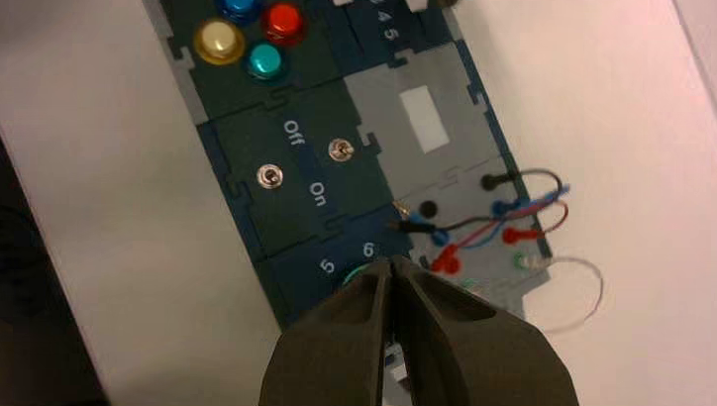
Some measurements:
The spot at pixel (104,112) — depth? 346 millimetres
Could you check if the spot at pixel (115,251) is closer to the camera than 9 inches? no
